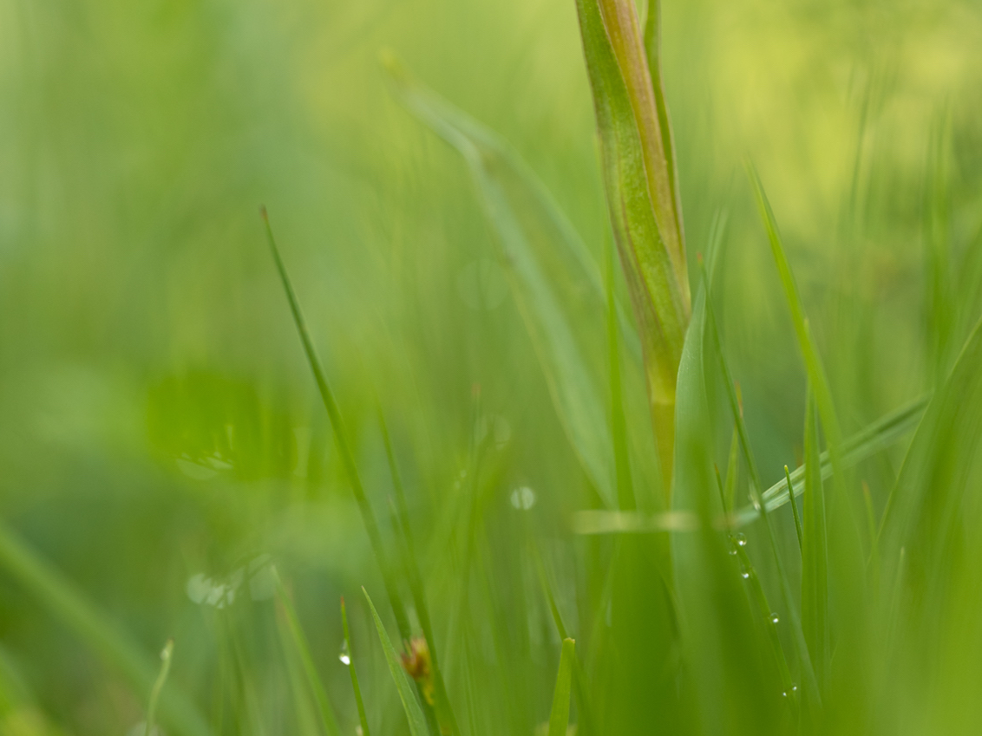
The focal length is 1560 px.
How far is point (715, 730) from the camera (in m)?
0.184
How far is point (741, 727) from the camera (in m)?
0.184
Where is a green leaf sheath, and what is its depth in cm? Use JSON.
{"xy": [632, 174], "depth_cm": 21.7}
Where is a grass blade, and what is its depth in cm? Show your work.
Position in the image: (535, 270)
Edges: (391, 57), (613, 491)
Apparent span = sqrt((613 - 391)^2 + (491 - 57)^2) = 487 px
True span ≈ 7.8 cm
Depth = focal length * true span / apparent span = 1560 * 7.8 / 487 = 25.0 cm
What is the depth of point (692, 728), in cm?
18.6
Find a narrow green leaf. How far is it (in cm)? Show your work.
Position in the image: (339, 432)
Edges: (261, 211), (404, 631)
Apparent span = sqrt((404 - 261)^2 + (631 - 211)^2) = 444 px
True span ≈ 5.4 cm
Depth = focal length * true span / apparent span = 1560 * 5.4 / 444 = 19.0 cm
